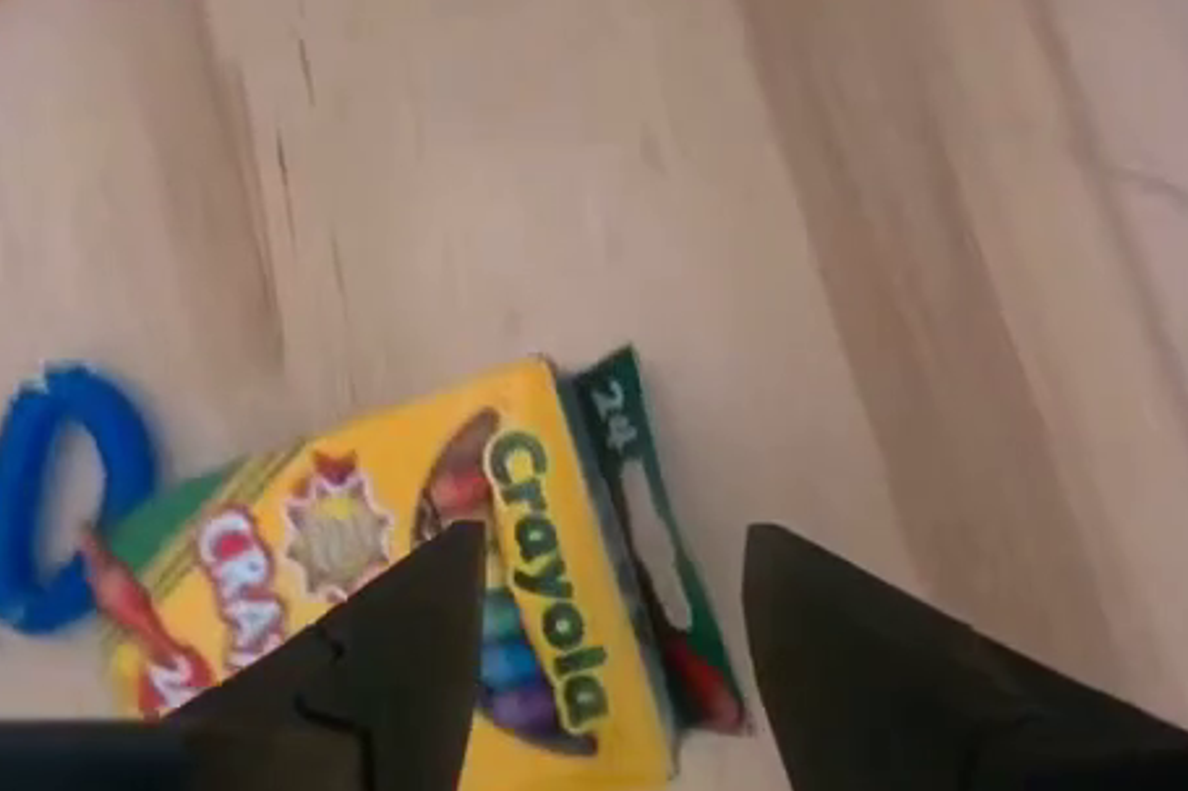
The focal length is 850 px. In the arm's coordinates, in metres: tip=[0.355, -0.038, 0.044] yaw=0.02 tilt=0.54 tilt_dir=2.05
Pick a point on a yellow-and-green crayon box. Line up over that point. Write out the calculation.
Yellow-and-green crayon box: pixel (251, 546)
Going straight down, the gripper lands at: (676, 539)
Error right in the image ≈ -0.073 m
Error up in the image ≈ -0.002 m
Image right, in the arm's axes = (cos(yaw), sin(yaw)) = (cos(0.02), sin(0.02)) = (1.000, 0.020)
Image up, in the arm's axes = (-sin(yaw), cos(yaw)) = (-0.020, 1.000)
Move = error right * image right + error up * image up = -0.073 * (1.000, 0.020) + (-0.002) * (-0.020, 1.000) = (-0.073, -0.003) m
New position = tip + move = (0.355, -0.038) + (-0.073, -0.003) = (0.282, -0.041) m
Length of the move = sqrt((-0.073)^2 + (-0.003)^2) = 0.073 m
Lined up to begin with (within 0.02 m)? 0.073 >= 0.02, so no
